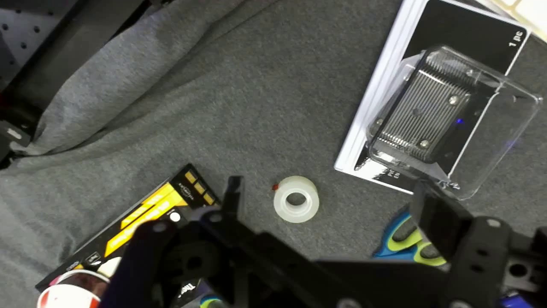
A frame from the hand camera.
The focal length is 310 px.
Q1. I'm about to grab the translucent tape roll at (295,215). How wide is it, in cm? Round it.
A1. About 6 cm across.

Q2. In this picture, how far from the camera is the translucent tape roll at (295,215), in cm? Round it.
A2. 38 cm, roughly.

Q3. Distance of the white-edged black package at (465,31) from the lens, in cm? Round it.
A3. 31 cm, roughly.

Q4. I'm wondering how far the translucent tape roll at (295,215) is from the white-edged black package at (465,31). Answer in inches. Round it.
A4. Somewhere around 10 in.

